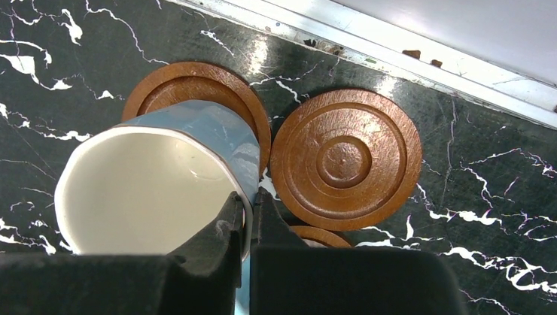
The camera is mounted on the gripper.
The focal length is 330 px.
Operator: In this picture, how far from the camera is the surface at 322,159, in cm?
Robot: 24.1cm.
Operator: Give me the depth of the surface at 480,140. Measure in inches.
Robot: 9.5in.
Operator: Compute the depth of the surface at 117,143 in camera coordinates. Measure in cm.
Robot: 14.9cm.
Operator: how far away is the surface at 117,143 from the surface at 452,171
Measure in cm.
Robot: 23.1cm.
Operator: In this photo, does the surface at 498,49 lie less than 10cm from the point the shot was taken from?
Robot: No.
